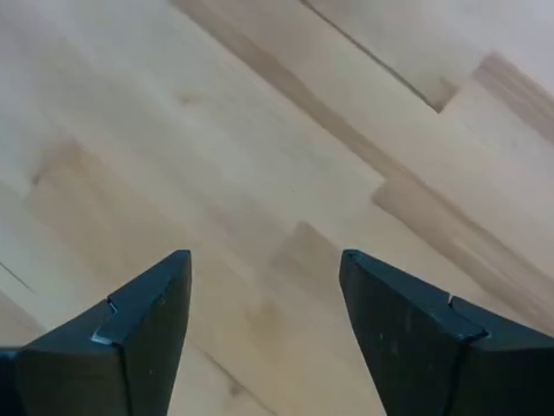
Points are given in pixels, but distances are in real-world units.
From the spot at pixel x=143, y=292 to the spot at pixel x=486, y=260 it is 190 millimetres.
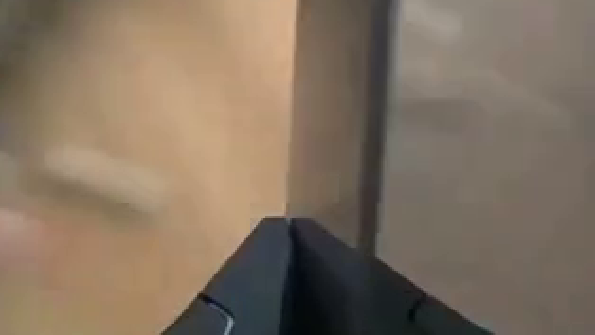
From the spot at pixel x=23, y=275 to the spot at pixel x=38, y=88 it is 136 millimetres.
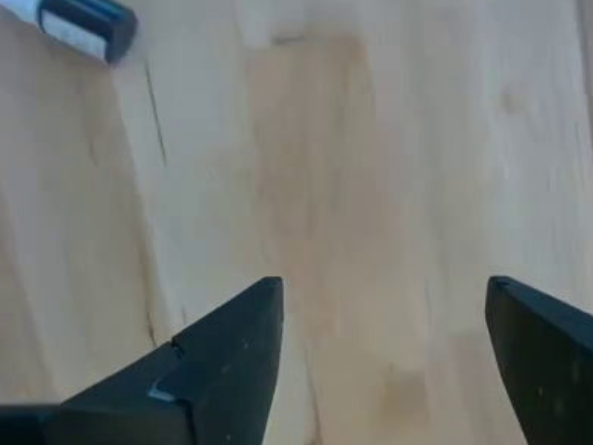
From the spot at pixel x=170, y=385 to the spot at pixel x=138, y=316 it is 130 millimetres.
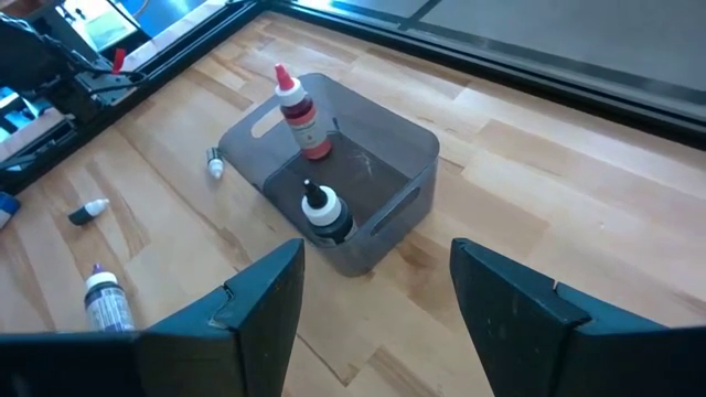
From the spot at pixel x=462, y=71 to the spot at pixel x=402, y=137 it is 168 millimetres.
